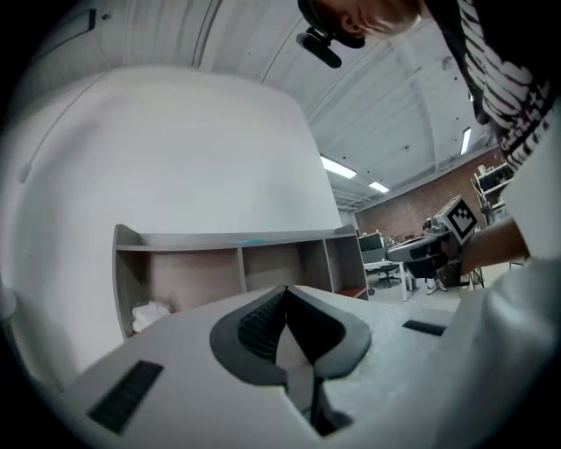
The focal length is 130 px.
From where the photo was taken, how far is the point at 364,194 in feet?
14.47

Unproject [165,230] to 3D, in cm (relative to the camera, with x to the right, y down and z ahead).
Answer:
(-37.1, 2.2, 33.7)

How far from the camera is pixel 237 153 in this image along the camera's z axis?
21.82 inches

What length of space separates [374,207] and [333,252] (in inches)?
218.73

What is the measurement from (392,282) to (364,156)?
3.13 meters

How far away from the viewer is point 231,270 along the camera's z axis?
41.0cm

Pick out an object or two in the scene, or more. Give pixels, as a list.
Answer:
- shelf (236, 264)

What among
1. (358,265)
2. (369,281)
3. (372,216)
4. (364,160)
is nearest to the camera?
(358,265)

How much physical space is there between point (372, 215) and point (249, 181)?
19.270 ft

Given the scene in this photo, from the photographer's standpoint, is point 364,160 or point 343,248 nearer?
point 343,248

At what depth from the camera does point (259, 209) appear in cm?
53.3

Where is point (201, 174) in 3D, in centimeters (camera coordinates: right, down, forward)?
(-31.3, -18.9, 44.4)

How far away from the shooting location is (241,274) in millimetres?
304

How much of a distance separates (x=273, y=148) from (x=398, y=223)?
5.61m

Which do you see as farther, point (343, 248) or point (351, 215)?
point (351, 215)

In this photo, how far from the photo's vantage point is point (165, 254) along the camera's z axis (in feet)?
1.05

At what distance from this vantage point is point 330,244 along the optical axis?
682 mm

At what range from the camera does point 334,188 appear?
11.765ft
